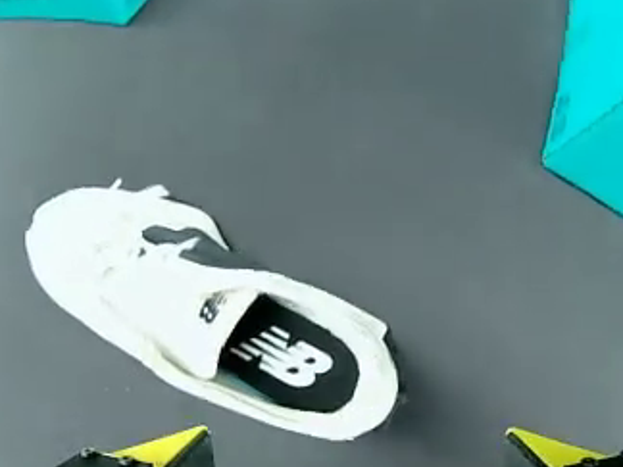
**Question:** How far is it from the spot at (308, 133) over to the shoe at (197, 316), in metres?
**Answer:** About 0.177 m, straight-line.

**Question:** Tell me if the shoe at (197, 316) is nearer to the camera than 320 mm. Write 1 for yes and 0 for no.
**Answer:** 1

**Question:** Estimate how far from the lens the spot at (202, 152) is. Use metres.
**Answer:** That's 0.314 m.

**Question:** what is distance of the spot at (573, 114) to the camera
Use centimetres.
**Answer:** About 26.2 cm.

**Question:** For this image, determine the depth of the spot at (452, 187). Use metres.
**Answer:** I'd say 0.302 m.

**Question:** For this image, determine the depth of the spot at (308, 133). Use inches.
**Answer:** 12.4 in, roughly.

